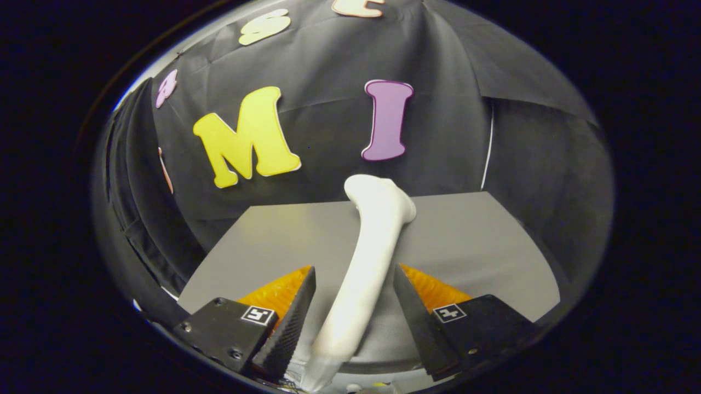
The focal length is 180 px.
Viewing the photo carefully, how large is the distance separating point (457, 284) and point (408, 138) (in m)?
0.450

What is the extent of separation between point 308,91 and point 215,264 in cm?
49.9

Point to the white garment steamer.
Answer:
(367, 256)

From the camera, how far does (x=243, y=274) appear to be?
17.4 centimetres

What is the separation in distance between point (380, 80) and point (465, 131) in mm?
295

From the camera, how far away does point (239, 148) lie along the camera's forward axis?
0.439 m

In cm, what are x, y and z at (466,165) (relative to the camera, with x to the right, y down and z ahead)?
(35.6, -12.7, 47.6)

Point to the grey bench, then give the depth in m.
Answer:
[482,245], 0.147 m

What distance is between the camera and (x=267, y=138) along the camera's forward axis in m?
0.440

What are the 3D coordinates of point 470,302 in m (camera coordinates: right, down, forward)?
(0.065, 0.067, 0.066)

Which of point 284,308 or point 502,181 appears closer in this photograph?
point 284,308

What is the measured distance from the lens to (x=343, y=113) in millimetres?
419

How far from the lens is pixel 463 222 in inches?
7.53

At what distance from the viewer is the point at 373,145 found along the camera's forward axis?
18.89 inches

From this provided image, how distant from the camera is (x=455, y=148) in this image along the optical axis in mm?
451

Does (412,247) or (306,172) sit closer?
(412,247)

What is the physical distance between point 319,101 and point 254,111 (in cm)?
19.8

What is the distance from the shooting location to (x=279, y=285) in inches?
4.12

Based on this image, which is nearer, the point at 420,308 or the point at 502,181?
the point at 420,308
